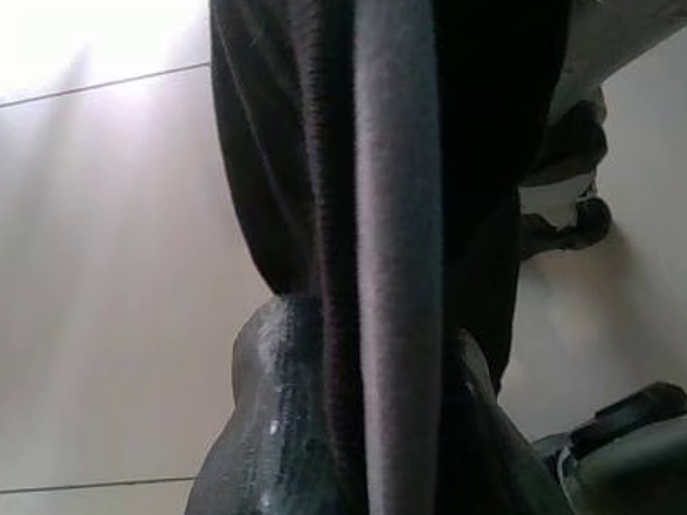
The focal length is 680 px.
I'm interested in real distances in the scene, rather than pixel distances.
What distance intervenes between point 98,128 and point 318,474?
3.115ft

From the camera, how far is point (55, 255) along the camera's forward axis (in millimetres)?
884

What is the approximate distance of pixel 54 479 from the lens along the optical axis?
818 millimetres

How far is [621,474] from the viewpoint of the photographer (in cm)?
43.9

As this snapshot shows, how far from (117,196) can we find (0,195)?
0.583 feet

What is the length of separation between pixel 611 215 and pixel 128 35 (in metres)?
0.69

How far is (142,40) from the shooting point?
0.95m

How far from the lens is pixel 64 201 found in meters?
0.90

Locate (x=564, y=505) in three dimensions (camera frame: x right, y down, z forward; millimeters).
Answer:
(21, 24, 66)

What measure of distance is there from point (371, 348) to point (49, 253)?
923 millimetres

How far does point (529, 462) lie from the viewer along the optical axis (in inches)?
2.59

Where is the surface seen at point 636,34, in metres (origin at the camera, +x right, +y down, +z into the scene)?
(0.137, -0.105, 0.330)

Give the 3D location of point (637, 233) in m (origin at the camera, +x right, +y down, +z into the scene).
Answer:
(0.338, -0.027, 0.806)

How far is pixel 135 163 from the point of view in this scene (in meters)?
0.90

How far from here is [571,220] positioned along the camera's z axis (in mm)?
762

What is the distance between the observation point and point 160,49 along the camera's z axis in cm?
94.2
